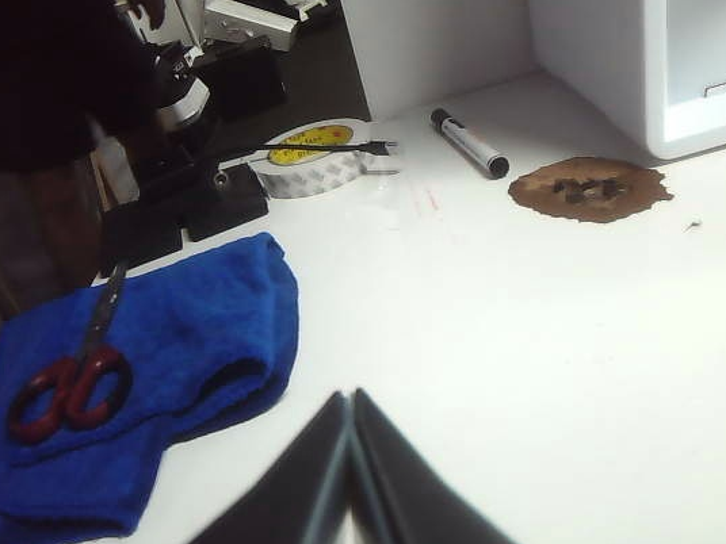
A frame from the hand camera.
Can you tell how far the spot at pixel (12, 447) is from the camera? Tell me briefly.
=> Maybe 0.337 metres.
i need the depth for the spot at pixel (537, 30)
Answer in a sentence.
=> The camera is 0.605 metres from the spot at pixel (537, 30).
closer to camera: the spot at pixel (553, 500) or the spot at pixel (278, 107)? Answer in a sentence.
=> The spot at pixel (553, 500) is nearer the lens.
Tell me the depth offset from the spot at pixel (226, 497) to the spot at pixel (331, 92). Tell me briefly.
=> Roughly 3.218 metres.
